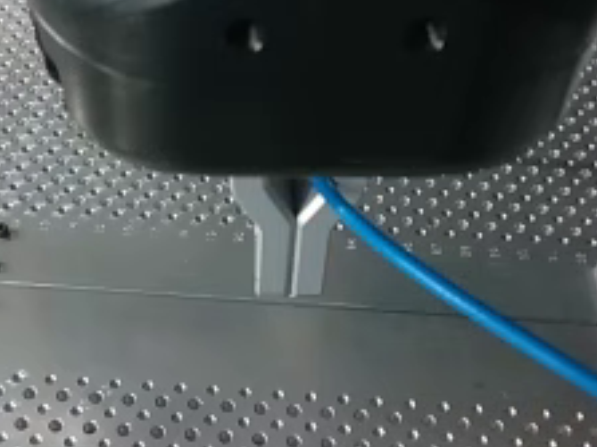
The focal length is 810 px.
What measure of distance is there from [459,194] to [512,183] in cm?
4.4

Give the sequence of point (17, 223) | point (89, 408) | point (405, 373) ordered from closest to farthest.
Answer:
1. point (89, 408)
2. point (405, 373)
3. point (17, 223)

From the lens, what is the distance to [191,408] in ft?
1.597

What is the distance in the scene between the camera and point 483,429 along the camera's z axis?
1.617 ft

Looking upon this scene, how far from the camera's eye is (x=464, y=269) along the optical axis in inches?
22.56

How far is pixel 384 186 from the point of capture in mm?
621

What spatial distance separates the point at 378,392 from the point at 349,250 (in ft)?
0.370

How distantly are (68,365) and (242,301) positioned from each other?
0.394 ft

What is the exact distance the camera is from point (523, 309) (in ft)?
1.822

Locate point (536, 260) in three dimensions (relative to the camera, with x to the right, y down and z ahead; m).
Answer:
(0.165, 0.026, 0.584)

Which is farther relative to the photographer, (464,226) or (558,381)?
(464,226)

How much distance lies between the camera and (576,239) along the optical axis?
601 mm

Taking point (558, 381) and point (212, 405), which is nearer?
point (212, 405)

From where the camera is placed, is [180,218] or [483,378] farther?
[180,218]

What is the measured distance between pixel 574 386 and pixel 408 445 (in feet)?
0.381

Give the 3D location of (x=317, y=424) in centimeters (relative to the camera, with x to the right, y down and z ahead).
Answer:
(1.1, 12.0, 48.5)

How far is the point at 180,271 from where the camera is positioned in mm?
550

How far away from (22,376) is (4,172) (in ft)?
0.587

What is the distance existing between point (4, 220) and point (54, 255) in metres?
0.051

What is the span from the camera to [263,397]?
493 millimetres

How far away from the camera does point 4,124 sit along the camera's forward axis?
63.2cm

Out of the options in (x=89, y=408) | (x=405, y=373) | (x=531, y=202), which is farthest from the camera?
(x=531, y=202)

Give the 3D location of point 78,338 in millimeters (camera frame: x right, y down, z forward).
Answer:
(-140, 73, 508)
